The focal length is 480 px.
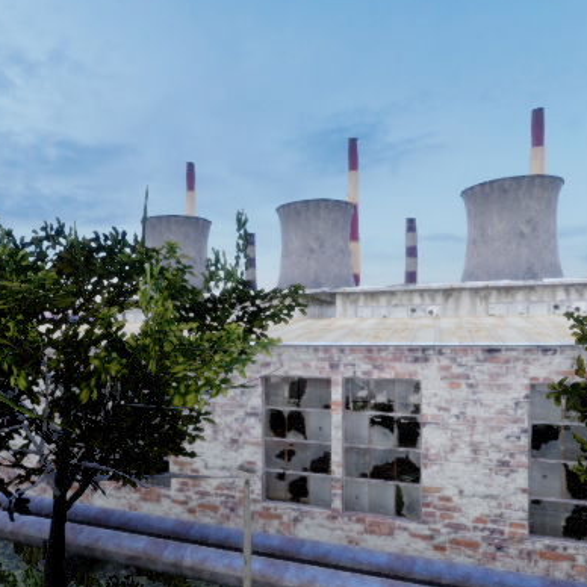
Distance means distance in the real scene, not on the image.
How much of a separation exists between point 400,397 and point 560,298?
10.9 metres

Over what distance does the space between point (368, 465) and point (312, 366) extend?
9155mm

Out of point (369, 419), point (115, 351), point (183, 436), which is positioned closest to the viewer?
point (115, 351)

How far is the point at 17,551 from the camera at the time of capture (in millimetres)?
10500

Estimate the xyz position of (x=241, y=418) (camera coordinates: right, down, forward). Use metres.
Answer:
(-1.32, 3.18, 11.71)

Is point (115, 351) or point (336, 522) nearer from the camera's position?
point (115, 351)

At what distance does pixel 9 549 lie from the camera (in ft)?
35.1

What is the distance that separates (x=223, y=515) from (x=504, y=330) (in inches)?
327

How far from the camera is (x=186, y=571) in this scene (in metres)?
8.22

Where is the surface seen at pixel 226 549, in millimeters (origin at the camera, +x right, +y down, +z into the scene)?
(-1351, 5184, 9121)

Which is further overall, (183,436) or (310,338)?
(310,338)

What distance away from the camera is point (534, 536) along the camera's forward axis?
9883 millimetres

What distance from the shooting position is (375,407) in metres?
31.6

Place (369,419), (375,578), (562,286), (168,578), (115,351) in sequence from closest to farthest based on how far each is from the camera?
(115,351), (375,578), (168,578), (369,419), (562,286)

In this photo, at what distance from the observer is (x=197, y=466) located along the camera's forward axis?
11.9 m

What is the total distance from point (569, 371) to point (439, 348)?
239 centimetres

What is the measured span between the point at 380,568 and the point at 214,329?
531 cm

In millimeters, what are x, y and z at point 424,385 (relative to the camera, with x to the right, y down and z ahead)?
(2779, 2058, 10600)

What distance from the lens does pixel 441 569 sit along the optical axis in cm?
814

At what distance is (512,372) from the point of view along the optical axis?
10167 millimetres

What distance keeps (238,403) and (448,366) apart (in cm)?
494

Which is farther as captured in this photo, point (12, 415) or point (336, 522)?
point (336, 522)

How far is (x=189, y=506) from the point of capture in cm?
1192
